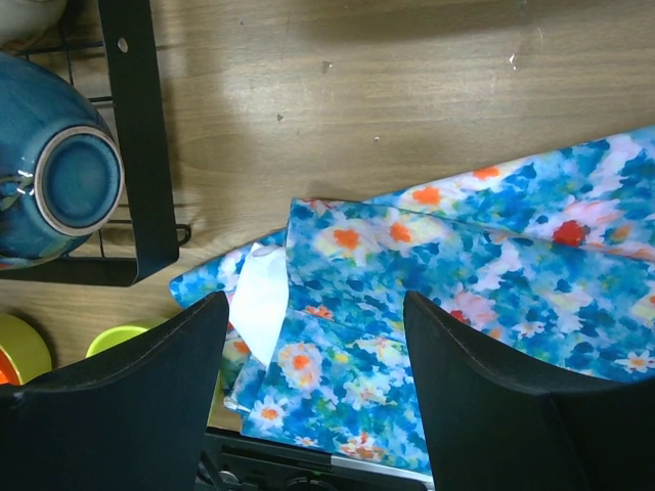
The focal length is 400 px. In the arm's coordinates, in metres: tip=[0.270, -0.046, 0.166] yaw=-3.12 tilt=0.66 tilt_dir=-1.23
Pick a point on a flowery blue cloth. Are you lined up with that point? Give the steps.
Flowery blue cloth: pixel (533, 248)
Spot straight below the gripper: (367, 229)
Error right in the picture ≈ 0.106 m
Error up in the picture ≈ -0.010 m
Picture right, in the arm's axes = (cos(yaw), sin(yaw)) = (cos(-3.12), sin(-3.12)) = (-1.000, -0.022)
Picture up, in the arm's axes = (-sin(yaw), cos(yaw)) = (0.022, -1.000)
Move = error right · picture right + error up · picture up = 0.106 · (-1.000, -0.022) + (-0.010) · (0.022, -1.000) = (-0.106, 0.008) m
Target = tip + move = (0.270, -0.046) + (-0.106, 0.008) = (0.164, -0.038) m
Distance to move = √((-0.106)² + 0.008²) = 0.106 m
Lined up (within 0.02 m)? 0.106 ≥ 0.02, so no
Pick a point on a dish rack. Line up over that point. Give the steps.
Dish rack: pixel (126, 19)
Spot straight below the gripper: (367, 229)
Error right in the picture ≈ -0.146 m
Error up in the picture ≈ 0.133 m
Picture right, in the arm's axes = (cos(yaw), sin(yaw)) = (cos(-3.12), sin(-3.12)) = (-1.000, -0.022)
Picture up, in the arm's axes = (-sin(yaw), cos(yaw)) = (0.022, -1.000)
Move = error right · picture right + error up · picture up = -0.146 · (-1.000, -0.022) + 0.133 · (0.022, -1.000) = (0.149, -0.130) m
Target = tip + move = (0.270, -0.046) + (0.149, -0.130) = (0.419, -0.176) m
Distance to move = √(0.149² + (-0.130)²) = 0.198 m
Lined up already (within 0.02 m)? 0.198 ≥ 0.02, so no
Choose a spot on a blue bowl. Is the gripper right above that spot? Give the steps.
Blue bowl: pixel (62, 178)
Spot straight below the gripper: (367, 229)
Error right in the picture ≈ -0.157 m
Error up in the picture ≈ 0.040 m
Picture right, in the arm's axes = (cos(yaw), sin(yaw)) = (cos(-3.12), sin(-3.12)) = (-1.000, -0.022)
Picture up, in the arm's axes = (-sin(yaw), cos(yaw)) = (0.022, -1.000)
Move = error right · picture right + error up · picture up = -0.157 · (-1.000, -0.022) + 0.040 · (0.022, -1.000) = (0.158, -0.037) m
Target = tip + move = (0.270, -0.046) + (0.158, -0.037) = (0.428, -0.083) m
Distance to move = √(0.158² + (-0.037)²) = 0.162 m
Lined up (within 0.02 m)? 0.162 ≥ 0.02, so no
